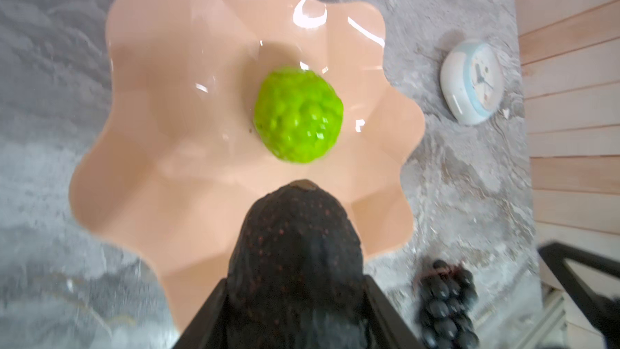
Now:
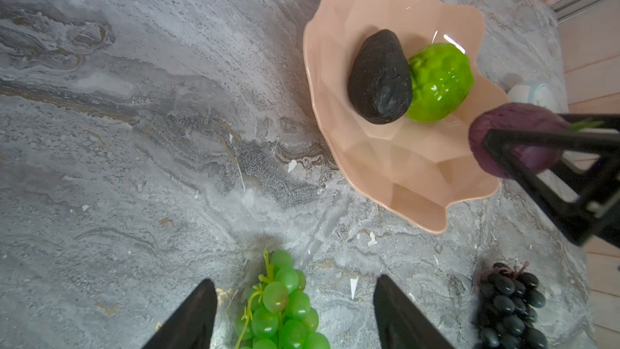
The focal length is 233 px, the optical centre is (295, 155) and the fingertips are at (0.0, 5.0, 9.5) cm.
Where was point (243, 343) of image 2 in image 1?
out of view
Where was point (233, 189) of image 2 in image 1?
[94, 340]
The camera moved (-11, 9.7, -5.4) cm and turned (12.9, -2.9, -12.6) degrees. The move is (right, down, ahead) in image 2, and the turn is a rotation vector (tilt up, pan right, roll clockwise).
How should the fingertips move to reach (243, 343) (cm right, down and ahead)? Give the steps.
Same point in image 1: out of view, so can't triangulate
Depth ≈ 16.9 cm
Right of the camera ≈ -3.8 cm
Down from the camera ≈ 12.8 cm
Offset = (right, down, depth) - fingertips = (-3.8, 12.8, 16.9) - (0.0, 5.0, 9.5) = (-3.8, 7.8, 7.4) cm
Between the fingers? no
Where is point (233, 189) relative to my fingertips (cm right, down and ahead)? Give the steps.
Same point in image 1: (94, 340)
Lens distortion: small
With the camera's turn undone = (94, 340) rotated by (-12.9, 2.9, 12.6) degrees = (28, 370)
Disparity in x = 28 - 233 = -205 px
Pixels from centre = 28 - 295 = -267 px
Depth = (focal length * move right - pixels from centre * move ahead) / disparity = (233 * (-11) - (-267) * (-5.4)) / (-205) = (-2563 - 1441.8) / (-205) = -4004.8 / (-205) = 19.5 cm
Right of the camera = (x - centre x) * depth / focal length = (233 - 295) * 19.5 / 233 = -5.2 cm
Down from the camera = (y - centre y) * depth / focal length = (189 - 155) * 19.5 / 233 = 2.8 cm
Offset = (right, down, depth) - fingertips = (-5.2, 2.8, 19.5) - (0.0, 5.0, 9.5) = (-5.2, -2.2, 10.0) cm
Between the fingers? no
